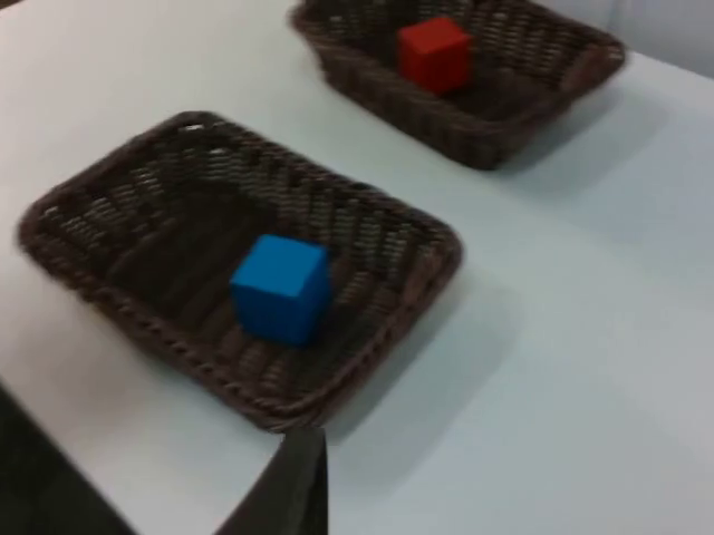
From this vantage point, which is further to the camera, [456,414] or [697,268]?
[697,268]

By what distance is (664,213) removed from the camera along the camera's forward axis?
0.565m

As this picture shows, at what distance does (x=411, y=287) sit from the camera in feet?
1.525

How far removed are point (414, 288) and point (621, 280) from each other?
0.579ft

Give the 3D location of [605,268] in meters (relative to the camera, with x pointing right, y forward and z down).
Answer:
(0.192, 0.526, -0.014)

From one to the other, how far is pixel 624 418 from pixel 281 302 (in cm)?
23.2

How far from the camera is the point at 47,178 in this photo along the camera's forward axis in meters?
0.622

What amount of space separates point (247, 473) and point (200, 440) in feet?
0.131

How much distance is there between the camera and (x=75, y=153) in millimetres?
646

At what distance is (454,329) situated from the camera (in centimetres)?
49.1

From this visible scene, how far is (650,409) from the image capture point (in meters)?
0.443

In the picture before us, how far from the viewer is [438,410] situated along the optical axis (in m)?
0.446

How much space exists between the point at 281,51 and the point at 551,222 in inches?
14.86

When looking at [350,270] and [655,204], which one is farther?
[655,204]

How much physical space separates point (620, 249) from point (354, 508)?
0.297 metres

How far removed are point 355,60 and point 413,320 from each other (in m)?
0.298

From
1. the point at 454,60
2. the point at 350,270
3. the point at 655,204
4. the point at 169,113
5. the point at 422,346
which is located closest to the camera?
the point at 422,346

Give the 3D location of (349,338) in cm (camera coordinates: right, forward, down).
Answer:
(-0.4, 47.4, 3.6)

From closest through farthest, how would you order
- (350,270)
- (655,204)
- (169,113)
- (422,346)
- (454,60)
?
(422,346) → (350,270) → (655,204) → (454,60) → (169,113)

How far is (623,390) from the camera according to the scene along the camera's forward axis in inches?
17.83

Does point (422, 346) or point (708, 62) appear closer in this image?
point (422, 346)

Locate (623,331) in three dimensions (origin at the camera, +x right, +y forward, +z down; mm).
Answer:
(189, 485, 32)

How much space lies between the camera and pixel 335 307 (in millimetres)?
494
